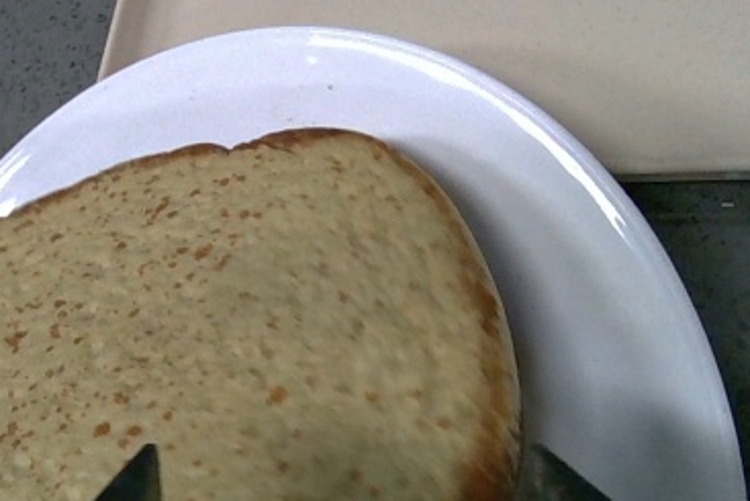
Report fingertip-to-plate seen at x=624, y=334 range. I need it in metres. 0.067
